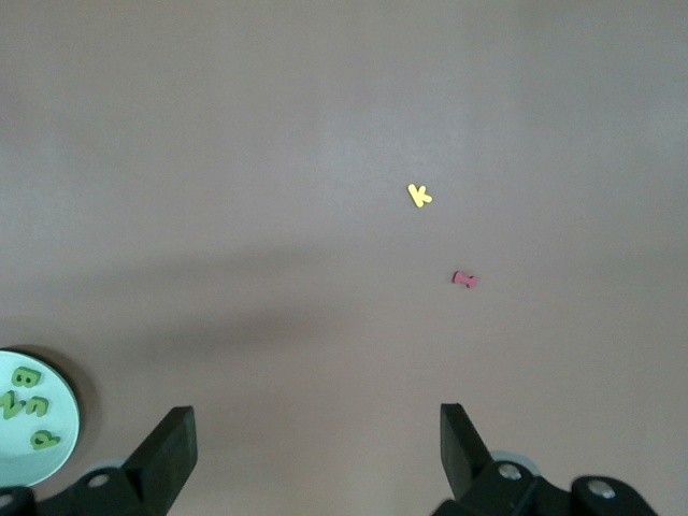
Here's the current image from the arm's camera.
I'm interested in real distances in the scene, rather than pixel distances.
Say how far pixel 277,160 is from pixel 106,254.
I get 266 millimetres.
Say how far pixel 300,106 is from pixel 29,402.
I get 552 millimetres.
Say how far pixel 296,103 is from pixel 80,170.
I get 300 millimetres.
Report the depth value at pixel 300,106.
It's about 553 millimetres away.
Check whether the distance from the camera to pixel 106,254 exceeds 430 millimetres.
Yes.
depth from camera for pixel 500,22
553 millimetres from the camera.
